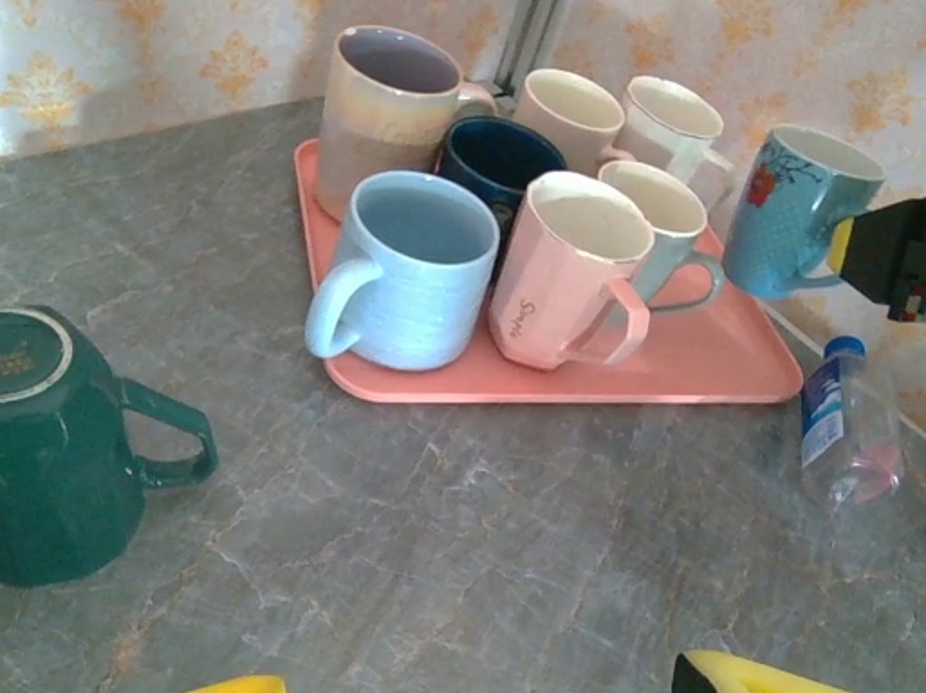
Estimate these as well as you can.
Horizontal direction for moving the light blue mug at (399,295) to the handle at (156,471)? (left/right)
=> left
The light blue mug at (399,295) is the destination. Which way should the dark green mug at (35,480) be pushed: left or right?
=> right
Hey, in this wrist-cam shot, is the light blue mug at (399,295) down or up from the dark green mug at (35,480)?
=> up
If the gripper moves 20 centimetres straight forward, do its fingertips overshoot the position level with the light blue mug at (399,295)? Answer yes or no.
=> no
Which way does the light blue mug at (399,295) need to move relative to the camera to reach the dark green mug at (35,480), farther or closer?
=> closer
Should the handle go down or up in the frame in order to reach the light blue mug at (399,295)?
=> up
